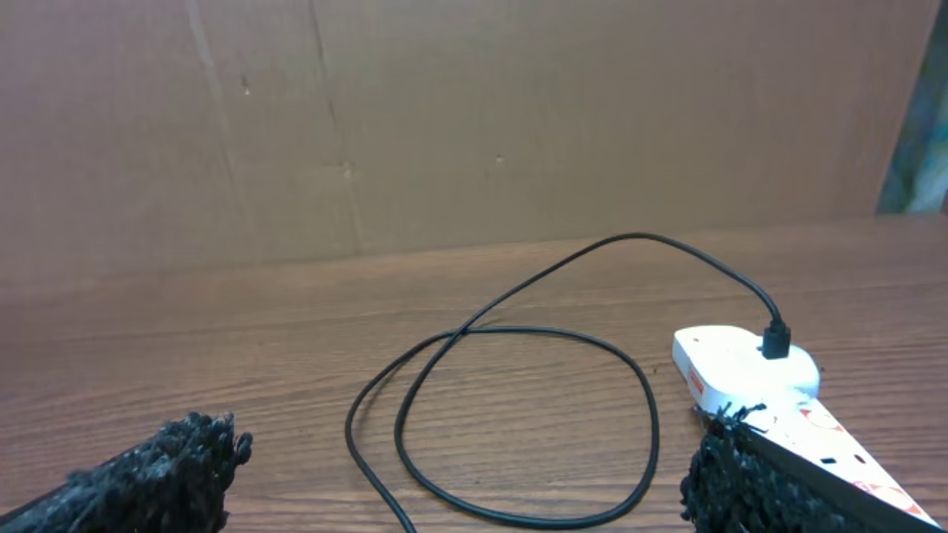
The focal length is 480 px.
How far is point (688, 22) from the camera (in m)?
0.53
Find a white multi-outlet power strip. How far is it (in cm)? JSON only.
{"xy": [735, 379], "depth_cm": 28.9}
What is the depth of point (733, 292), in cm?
47.5
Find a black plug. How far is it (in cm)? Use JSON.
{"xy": [775, 348], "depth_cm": 29.2}
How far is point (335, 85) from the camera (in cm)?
56.6
